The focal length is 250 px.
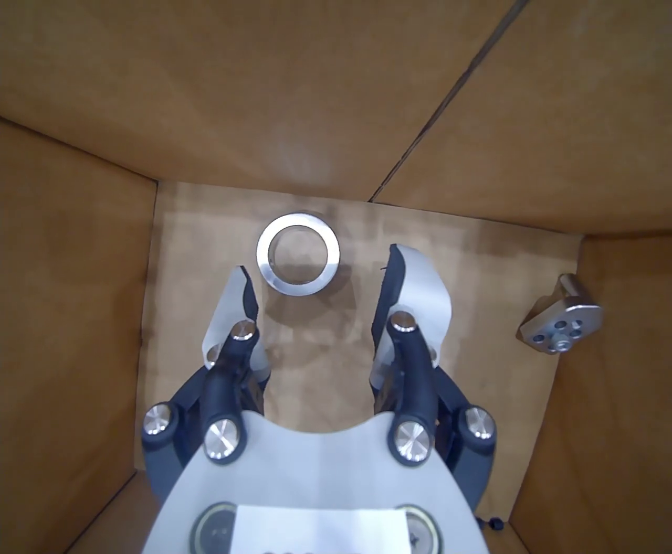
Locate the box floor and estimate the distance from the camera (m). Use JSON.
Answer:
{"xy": [314, 220], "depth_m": 0.153}

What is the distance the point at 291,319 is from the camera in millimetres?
164

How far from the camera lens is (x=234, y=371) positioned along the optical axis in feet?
0.246

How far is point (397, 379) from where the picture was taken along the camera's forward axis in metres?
0.071

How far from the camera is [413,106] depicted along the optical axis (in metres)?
0.057

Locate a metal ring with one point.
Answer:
[297, 253]

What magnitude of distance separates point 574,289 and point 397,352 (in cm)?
15.1

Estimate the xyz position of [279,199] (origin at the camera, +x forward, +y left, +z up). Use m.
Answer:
(0.160, 0.028, 0.042)

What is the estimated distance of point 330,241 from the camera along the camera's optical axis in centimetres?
15.5

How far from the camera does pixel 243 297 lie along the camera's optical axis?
102mm

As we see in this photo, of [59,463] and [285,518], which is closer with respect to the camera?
[285,518]

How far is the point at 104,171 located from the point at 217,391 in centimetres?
12.8

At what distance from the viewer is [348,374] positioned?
165 millimetres

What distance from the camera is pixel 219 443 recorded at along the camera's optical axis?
0.056 metres

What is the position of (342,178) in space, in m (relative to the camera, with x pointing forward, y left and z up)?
(0.118, -0.008, 0.041)

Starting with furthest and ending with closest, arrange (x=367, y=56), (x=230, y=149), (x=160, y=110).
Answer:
1. (x=230, y=149)
2. (x=160, y=110)
3. (x=367, y=56)

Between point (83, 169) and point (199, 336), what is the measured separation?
0.111 metres

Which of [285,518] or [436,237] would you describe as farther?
[436,237]

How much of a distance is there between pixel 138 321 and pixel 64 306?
56mm
